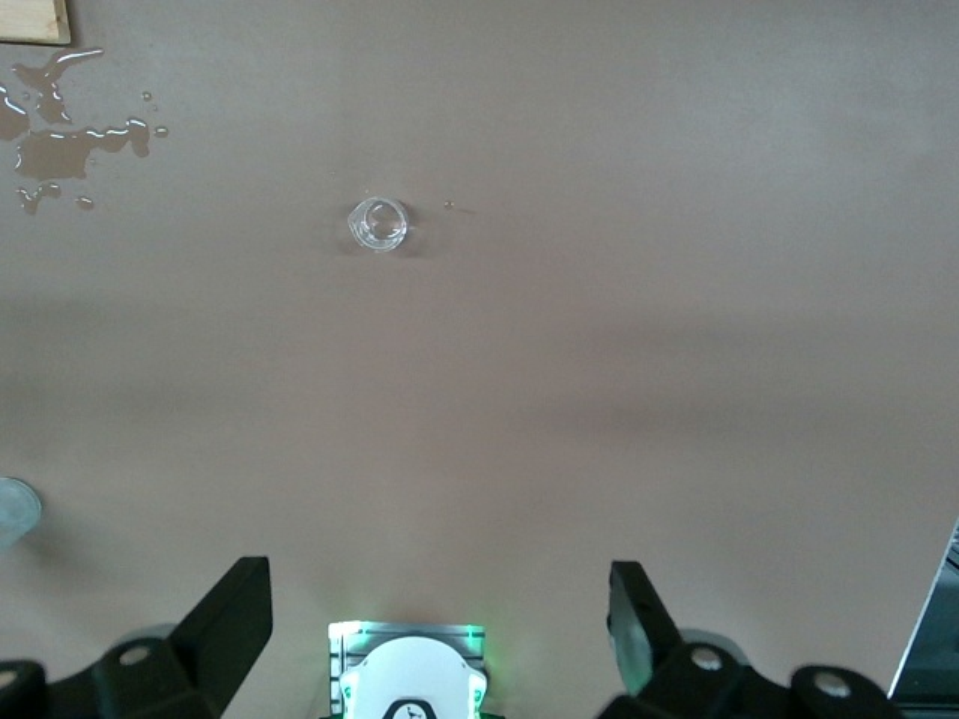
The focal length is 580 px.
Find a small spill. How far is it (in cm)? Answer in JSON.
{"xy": [48, 153], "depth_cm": 54.3}
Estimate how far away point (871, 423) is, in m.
0.67
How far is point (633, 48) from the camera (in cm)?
53.5
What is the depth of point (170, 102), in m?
0.53
